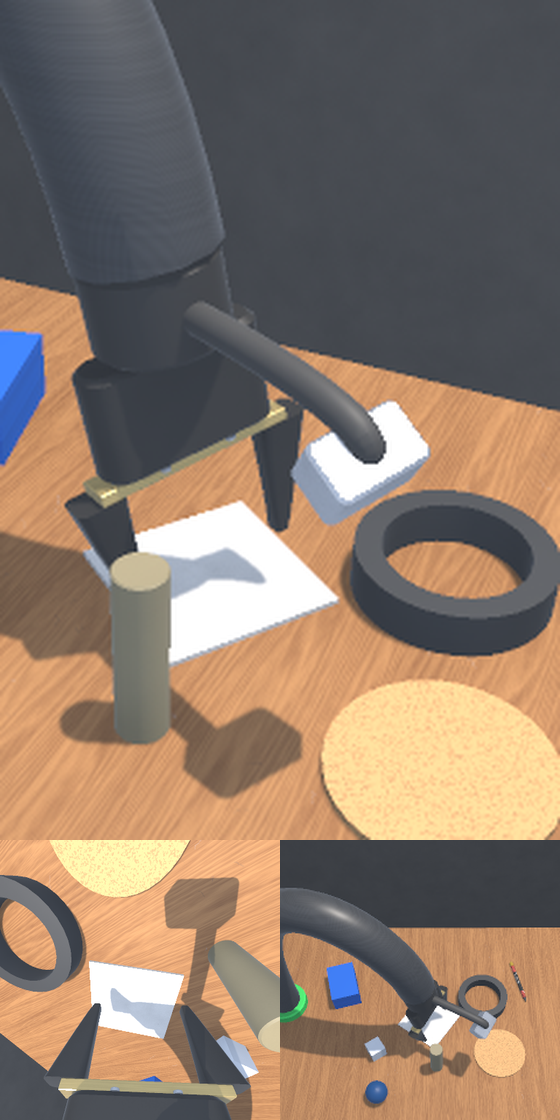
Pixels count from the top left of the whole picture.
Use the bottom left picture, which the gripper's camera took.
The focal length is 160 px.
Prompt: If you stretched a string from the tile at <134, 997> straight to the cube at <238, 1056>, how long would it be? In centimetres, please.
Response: 12.6 cm

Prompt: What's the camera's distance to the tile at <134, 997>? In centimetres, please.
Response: 17.3 cm

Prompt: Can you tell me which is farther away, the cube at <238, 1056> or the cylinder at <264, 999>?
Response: the cube

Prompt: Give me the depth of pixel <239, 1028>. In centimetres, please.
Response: 18.5 cm

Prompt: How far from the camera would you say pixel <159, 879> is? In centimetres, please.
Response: 11.3 cm

